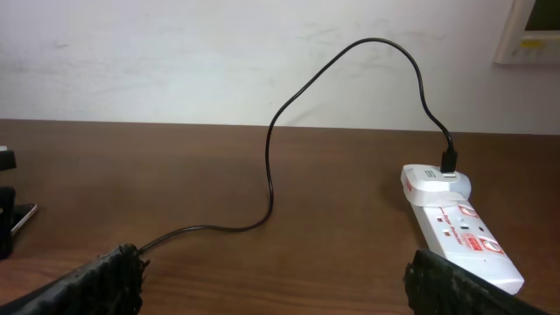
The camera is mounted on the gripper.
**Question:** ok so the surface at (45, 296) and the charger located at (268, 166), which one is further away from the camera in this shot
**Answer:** the charger located at (268, 166)

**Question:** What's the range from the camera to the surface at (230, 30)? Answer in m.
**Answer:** 0.55 meters

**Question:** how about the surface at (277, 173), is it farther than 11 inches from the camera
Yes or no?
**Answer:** yes

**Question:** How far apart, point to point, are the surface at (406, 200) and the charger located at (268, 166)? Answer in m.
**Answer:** 0.22 meters

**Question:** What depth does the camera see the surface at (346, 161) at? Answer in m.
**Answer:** 0.49 meters

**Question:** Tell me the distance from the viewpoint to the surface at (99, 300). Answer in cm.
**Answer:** 7 centimeters

